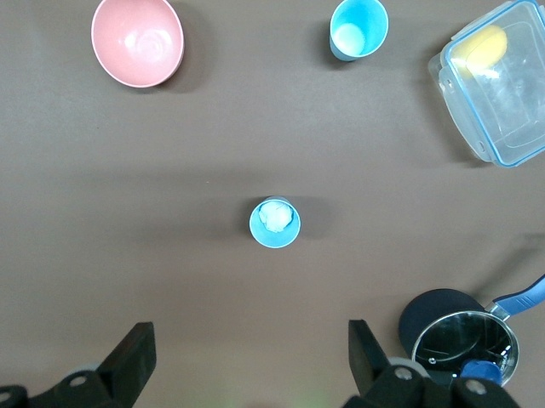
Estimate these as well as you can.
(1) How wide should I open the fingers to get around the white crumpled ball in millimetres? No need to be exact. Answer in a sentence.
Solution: The span of the white crumpled ball from edge to edge is 58 millimeters.
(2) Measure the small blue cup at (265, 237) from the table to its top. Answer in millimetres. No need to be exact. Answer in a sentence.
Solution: The small blue cup at (265, 237) rises 45 millimeters from the table.
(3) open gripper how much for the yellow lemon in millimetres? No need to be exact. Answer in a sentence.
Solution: The real-world width of the yellow lemon is close to 78 millimeters.
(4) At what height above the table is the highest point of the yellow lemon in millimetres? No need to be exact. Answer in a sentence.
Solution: The top of the yellow lemon is 64 millimeters above the table.
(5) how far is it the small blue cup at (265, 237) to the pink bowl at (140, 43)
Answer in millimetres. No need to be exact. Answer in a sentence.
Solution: Taking depth into account, the small blue cup at (265, 237) and the pink bowl at (140, 43) are 371 millimeters apart.
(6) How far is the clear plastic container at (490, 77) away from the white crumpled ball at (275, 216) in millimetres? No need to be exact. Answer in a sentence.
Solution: A straight line from the clear plastic container at (490, 77) to the white crumpled ball at (275, 216) would be 383 millimeters long.
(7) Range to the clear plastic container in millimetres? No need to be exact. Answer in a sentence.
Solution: The distance between the lens and the clear plastic container is 470 millimeters.
